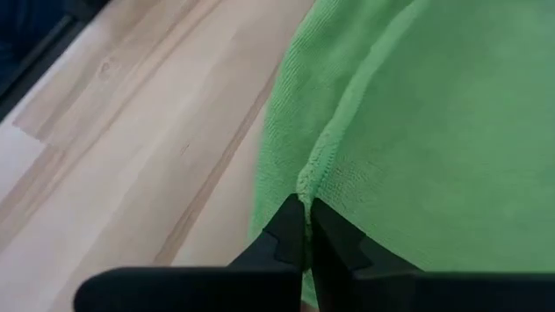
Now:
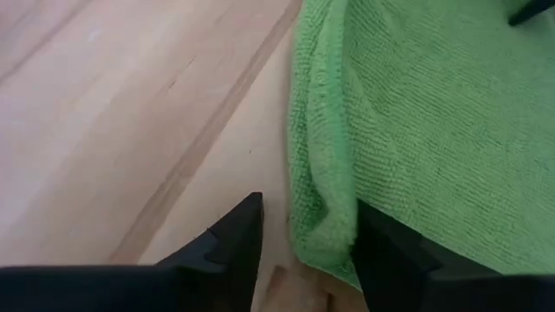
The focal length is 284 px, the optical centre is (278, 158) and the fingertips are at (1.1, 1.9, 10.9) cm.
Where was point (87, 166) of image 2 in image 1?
[129, 214]
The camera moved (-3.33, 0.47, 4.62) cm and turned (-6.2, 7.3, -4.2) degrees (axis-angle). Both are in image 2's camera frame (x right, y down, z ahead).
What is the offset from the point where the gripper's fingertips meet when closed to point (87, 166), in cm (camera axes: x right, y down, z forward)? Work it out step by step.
Same point in image 1: (129, 214)
Lens distortion: small
Without the rotation = (129, 214) rotated by (6.2, -7.3, 4.2) degrees = (79, 173)
Shift in x = 79 - 87 = -8 px, too small to triangulate
Estimated depth ~ 10.5 cm
Right of the camera = (x - centre x) * depth / focal length = (87 - 278) * 10.5 / 284 = -7.1 cm
Down from the camera = (y - centre y) * depth / focal length = (166 - 158) * 10.5 / 284 = 0.3 cm
Offset = (right, down, depth) - fingertips = (-7.1, 0.3, 10.5) - (1.1, 1.9, 10.9) = (-8.2, -1.6, -0.4) cm
Would closing now pinch that exact spot? no
